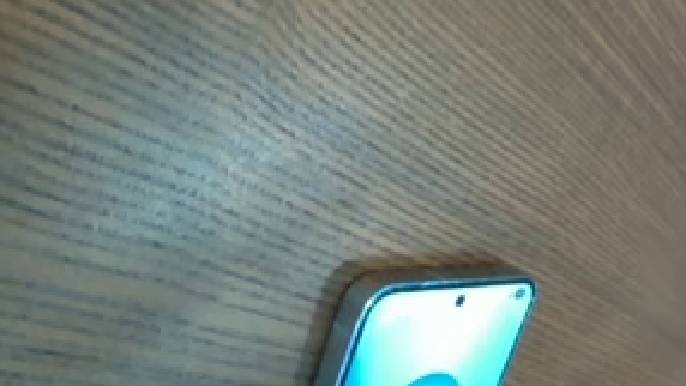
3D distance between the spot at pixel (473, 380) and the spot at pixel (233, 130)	0.113 meters
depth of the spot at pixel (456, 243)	0.205 meters
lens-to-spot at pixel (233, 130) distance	0.138 meters
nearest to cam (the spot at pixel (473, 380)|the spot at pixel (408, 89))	The spot at pixel (408, 89)
